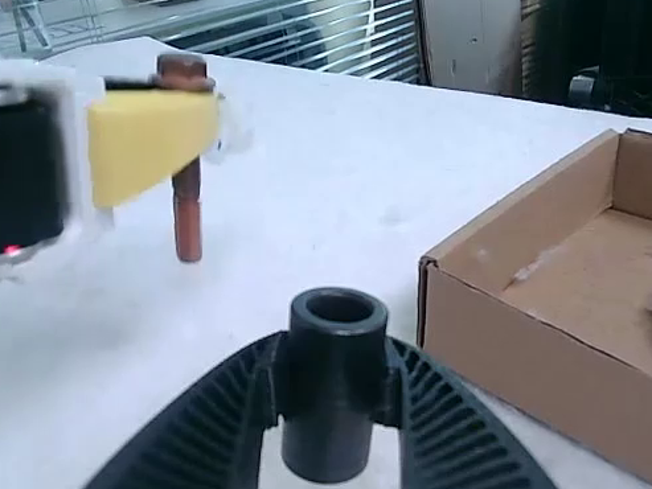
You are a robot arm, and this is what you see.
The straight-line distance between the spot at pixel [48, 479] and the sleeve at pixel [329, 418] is 117 mm.
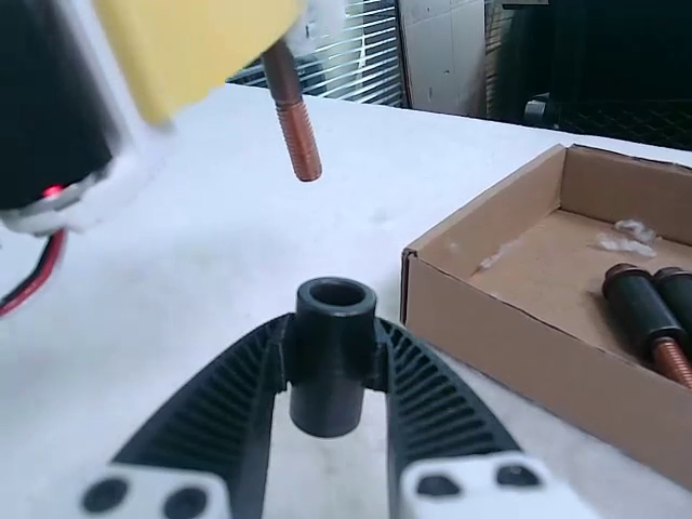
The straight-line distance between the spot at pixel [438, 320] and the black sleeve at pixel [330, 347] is 92 mm.
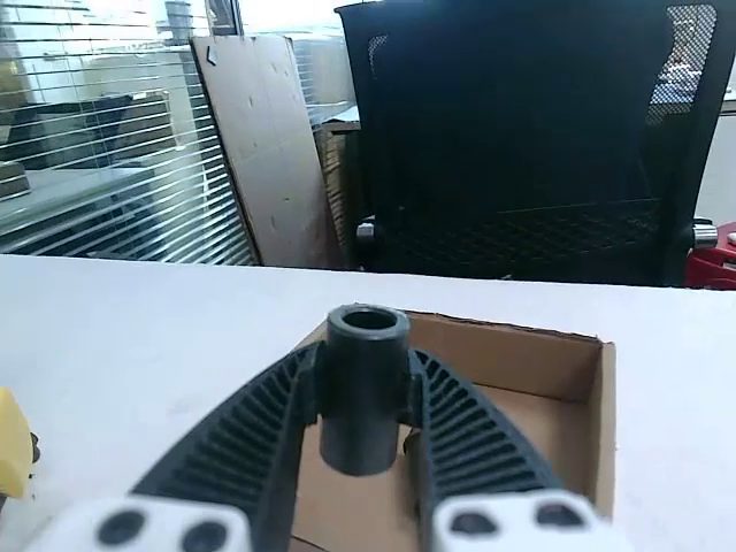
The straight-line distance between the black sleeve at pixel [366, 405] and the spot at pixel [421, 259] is 670 mm.
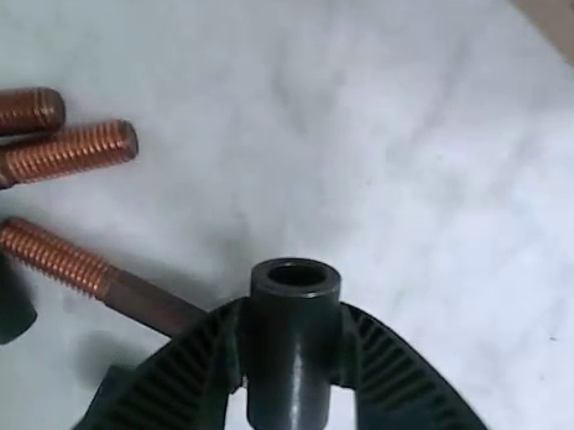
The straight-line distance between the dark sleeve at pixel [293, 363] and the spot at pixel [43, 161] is 70 mm.
